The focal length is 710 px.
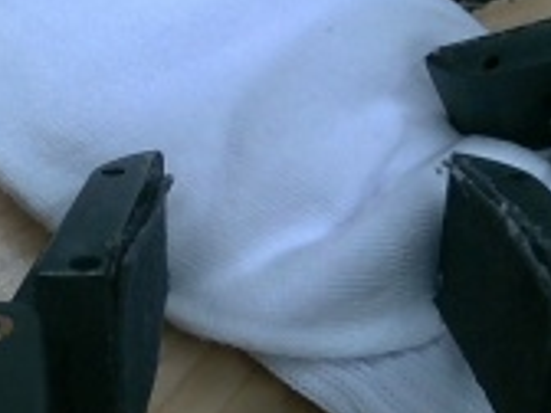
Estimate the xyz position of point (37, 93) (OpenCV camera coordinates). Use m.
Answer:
(-0.032, -0.015, 0.094)

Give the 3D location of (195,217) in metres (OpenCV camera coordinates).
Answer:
(-0.011, 0.001, 0.095)

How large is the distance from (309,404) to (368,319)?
0.087ft

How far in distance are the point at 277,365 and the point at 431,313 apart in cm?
2.2

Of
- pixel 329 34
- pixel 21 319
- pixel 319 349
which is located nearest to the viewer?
pixel 21 319

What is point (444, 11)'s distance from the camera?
0.134m

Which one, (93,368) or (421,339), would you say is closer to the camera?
(93,368)

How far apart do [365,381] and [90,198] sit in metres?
0.042

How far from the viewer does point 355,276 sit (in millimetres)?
93

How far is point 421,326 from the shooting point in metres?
0.096

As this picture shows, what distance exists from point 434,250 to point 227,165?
0.099 feet

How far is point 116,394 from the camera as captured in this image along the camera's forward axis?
7.0cm

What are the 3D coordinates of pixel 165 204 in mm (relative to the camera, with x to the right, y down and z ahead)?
(-14, 0, 91)

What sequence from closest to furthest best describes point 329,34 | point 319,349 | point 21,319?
point 21,319, point 319,349, point 329,34

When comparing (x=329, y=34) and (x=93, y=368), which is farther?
(x=329, y=34)

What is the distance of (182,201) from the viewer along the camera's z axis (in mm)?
96

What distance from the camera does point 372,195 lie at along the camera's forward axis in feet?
0.334

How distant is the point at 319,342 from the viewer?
9.2 centimetres

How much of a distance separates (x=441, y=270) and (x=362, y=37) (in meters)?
0.042

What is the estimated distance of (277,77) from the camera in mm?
106

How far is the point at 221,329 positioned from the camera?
0.093m
